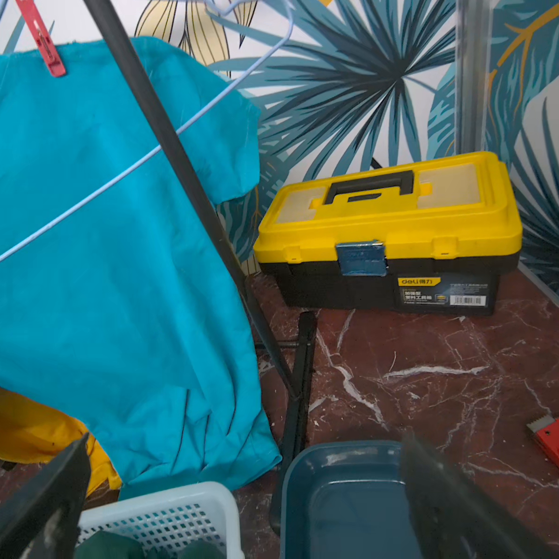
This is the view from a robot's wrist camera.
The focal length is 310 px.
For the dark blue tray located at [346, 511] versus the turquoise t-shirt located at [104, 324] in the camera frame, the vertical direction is down.
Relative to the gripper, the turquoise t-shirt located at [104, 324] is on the left.
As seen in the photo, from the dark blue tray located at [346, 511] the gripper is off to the left.
